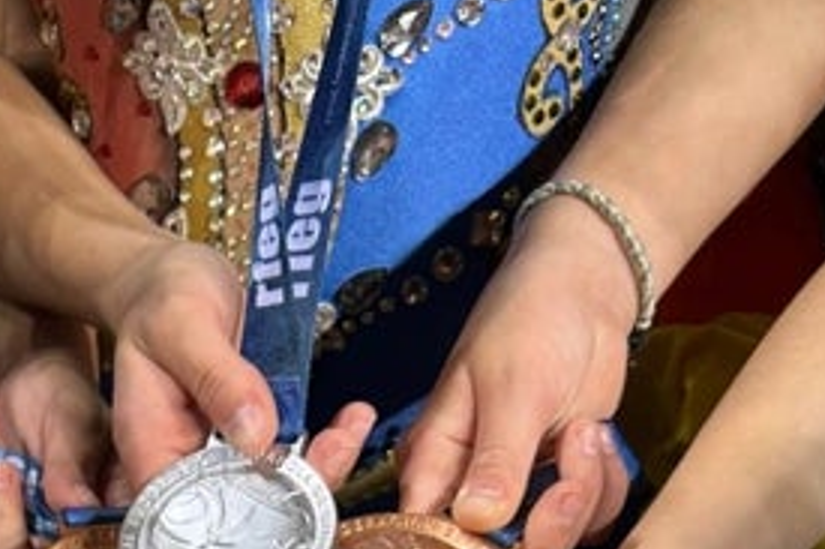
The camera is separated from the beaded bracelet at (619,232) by 863 mm.
